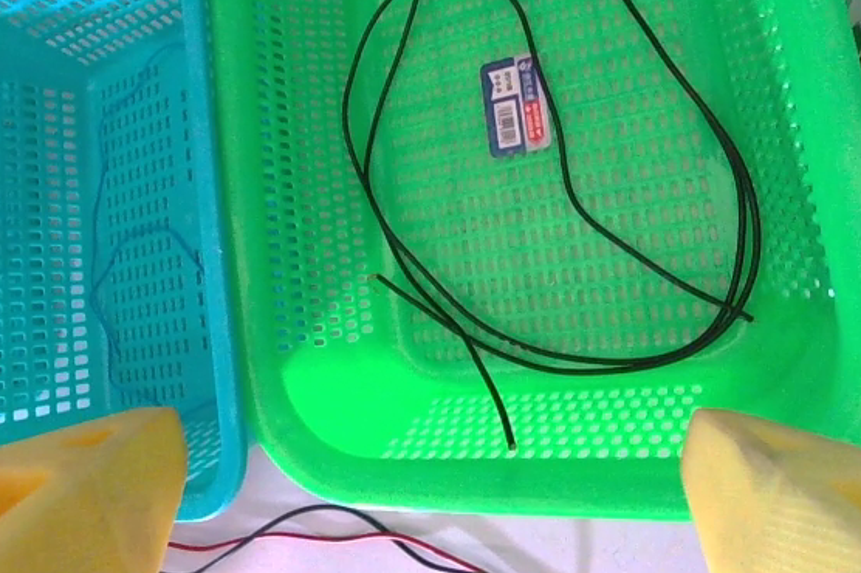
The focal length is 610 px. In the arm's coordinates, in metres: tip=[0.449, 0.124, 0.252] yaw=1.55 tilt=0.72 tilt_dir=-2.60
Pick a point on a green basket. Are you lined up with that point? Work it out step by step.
Green basket: pixel (372, 406)
Spot straight below the gripper: (628, 342)
Error right in the picture ≈ -0.122 m
Error up in the picture ≈ -0.034 m
Picture right, in the arm's axes = (cos(yaw), sin(yaw)) = (cos(1.55), sin(1.55)) = (0.021, 1.000)
Picture up, in the arm's axes = (-sin(yaw), cos(yaw)) = (-1.000, 0.021)
Move = error right × picture right + error up × picture up = -0.122 × (0.021, 1.000) + (-0.034) × (-1.000, 0.021) = (0.031, -0.123) m
New position = tip + move = (0.449, 0.124) + (0.031, -0.123) = (0.480, 0.001) m
Distance to move = √(0.031² + (-0.123)²) = 0.127 m
Lined up (within 0.02 m)? 0.127 ≥ 0.02, so no
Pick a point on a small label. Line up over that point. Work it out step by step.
Small label: pixel (516, 112)
Spot straight below the gripper: (628, 342)
Error right in the picture ≈ -0.055 m
Error up in the picture ≈ 0.123 m
Picture right, in the arm's axes = (cos(yaw), sin(yaw)) = (cos(1.55), sin(1.55)) = (0.021, 1.000)
Picture up, in the arm's axes = (-sin(yaw), cos(yaw)) = (-1.000, 0.021)
Move = error right × picture right + error up × picture up = -0.055 × (0.021, 1.000) + 0.123 × (-1.000, 0.021) = (-0.124, -0.052) m
New position = tip + move = (0.449, 0.124) + (-0.124, -0.052) = (0.325, 0.072) m
Distance to move = √((-0.124)² + (-0.052)²) = 0.134 m
Already lined up (within 0.02 m)? 0.134 ≥ 0.02, so no
